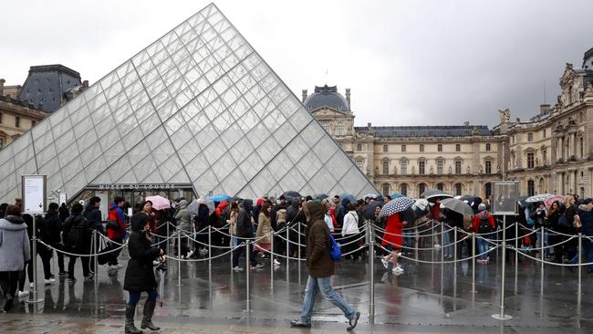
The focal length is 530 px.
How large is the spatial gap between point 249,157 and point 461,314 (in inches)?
497

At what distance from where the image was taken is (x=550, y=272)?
976 centimetres

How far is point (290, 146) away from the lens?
18656mm

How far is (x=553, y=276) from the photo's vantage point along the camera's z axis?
9.24 metres

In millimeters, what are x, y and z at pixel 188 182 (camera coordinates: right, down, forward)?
(-3526, 491, 17359)

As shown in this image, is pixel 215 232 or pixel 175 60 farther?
pixel 175 60

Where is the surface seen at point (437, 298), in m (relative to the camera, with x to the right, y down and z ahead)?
(1.92, 1.79, 7.24)

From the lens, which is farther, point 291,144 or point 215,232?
point 291,144

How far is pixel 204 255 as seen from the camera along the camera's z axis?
12.1 meters

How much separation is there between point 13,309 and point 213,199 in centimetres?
823

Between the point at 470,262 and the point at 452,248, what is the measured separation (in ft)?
6.18

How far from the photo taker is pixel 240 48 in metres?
22.7

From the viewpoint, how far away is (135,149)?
61.2ft

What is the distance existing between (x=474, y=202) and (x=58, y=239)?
9.54m

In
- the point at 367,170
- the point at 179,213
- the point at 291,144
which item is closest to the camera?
the point at 179,213

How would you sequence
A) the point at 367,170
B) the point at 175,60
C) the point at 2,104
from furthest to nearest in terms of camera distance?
the point at 367,170
the point at 2,104
the point at 175,60

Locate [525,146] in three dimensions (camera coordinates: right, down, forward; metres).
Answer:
(30.26, -2.71, 70.19)

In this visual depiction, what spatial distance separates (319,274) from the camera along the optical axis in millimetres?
5586

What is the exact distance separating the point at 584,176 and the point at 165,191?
47.0 meters

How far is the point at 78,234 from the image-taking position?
8789mm

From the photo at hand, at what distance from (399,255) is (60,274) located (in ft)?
19.4

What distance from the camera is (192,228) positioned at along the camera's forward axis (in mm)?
12023

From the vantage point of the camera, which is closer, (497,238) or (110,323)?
(110,323)
